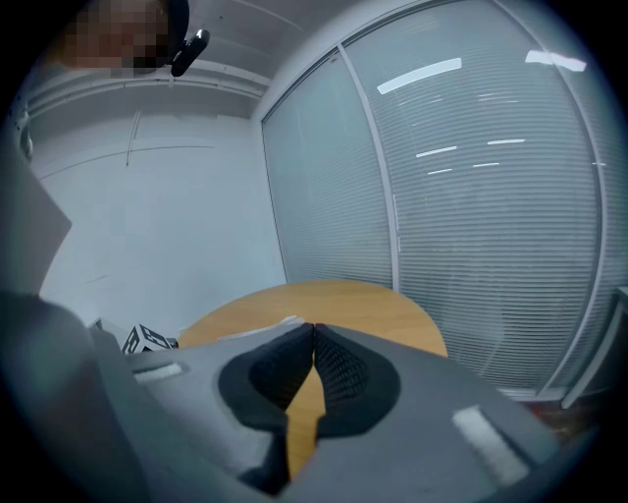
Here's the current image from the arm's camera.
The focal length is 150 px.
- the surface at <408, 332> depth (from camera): 36.9 centimetres
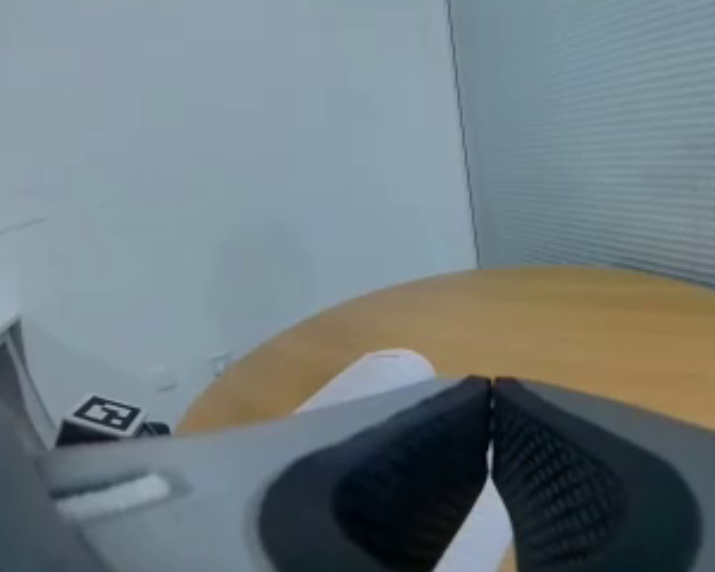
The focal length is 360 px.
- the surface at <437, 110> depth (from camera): 139.4 centimetres
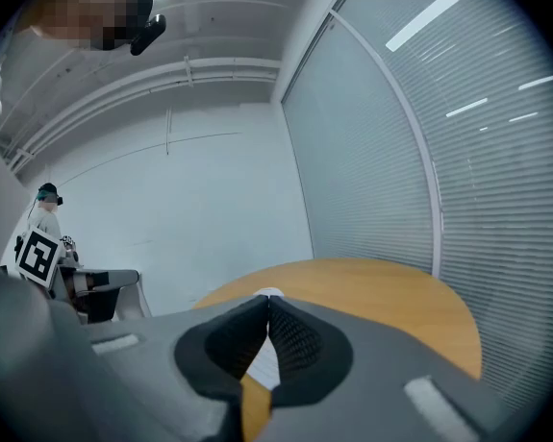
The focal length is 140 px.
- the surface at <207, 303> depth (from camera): 54.2 centimetres
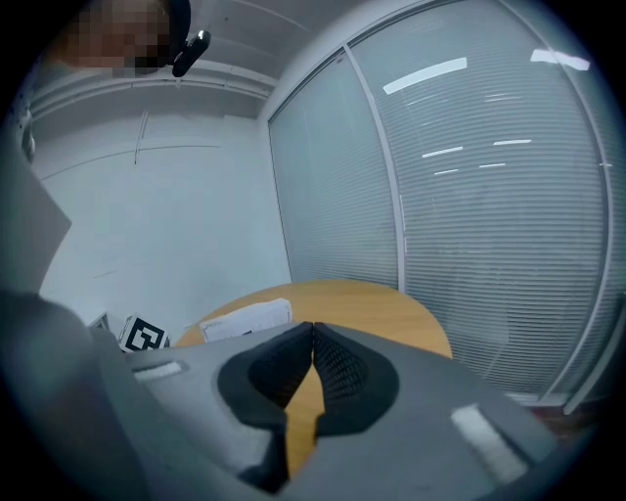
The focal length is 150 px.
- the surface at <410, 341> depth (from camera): 33.1 centimetres
